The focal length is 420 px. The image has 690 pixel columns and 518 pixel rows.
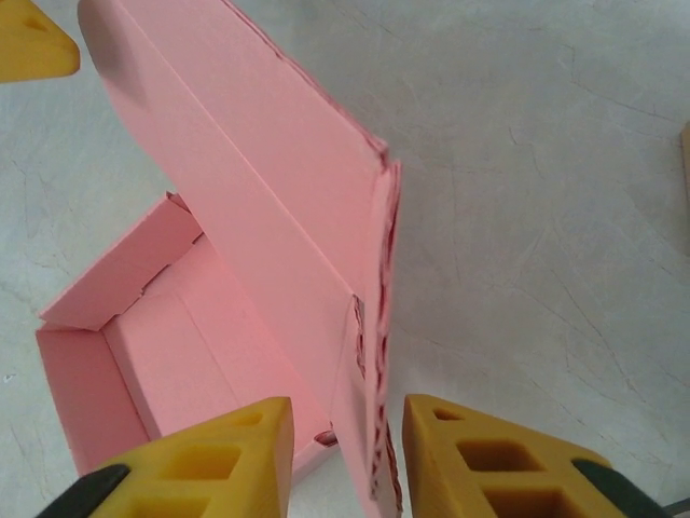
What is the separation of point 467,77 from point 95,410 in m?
0.269

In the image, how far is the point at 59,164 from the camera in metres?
0.333

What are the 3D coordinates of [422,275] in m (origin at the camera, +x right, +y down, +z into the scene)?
(0.040, 0.007, 0.207)

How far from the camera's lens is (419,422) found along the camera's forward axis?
7.7 centimetres

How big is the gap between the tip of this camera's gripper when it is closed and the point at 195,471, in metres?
0.033

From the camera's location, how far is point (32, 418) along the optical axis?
10.77 inches

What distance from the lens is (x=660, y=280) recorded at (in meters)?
0.171

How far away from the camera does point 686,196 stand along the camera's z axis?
175 millimetres

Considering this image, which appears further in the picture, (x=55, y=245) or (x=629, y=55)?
(x=55, y=245)

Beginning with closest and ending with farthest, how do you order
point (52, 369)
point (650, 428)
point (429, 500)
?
point (429, 500), point (650, 428), point (52, 369)

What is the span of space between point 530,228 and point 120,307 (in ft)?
0.778

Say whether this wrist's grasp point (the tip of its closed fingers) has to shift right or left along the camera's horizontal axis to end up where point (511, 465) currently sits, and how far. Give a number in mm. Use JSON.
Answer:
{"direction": "right", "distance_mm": 27}

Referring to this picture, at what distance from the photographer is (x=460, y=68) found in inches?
9.00

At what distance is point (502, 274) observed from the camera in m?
0.194

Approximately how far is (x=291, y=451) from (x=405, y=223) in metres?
0.145

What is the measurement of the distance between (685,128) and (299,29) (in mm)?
223

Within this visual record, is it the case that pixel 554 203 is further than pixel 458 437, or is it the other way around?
pixel 554 203

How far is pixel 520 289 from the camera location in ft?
0.621

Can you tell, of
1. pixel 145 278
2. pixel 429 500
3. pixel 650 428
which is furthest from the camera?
pixel 145 278

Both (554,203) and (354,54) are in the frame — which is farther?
(354,54)

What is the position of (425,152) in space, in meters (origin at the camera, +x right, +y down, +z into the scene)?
(0.045, -0.057, 0.223)

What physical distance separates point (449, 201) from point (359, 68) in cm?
10.4

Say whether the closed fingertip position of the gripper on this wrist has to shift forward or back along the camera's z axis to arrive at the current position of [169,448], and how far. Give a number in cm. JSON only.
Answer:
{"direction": "back", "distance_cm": 2.4}

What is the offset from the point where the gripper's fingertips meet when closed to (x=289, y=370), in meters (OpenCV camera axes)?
(-0.027, 0.021, 0.124)

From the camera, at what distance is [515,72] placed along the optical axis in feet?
0.710

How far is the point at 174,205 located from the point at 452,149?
15.1cm

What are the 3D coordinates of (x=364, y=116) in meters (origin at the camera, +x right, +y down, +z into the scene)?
(0.014, -0.083, 0.243)
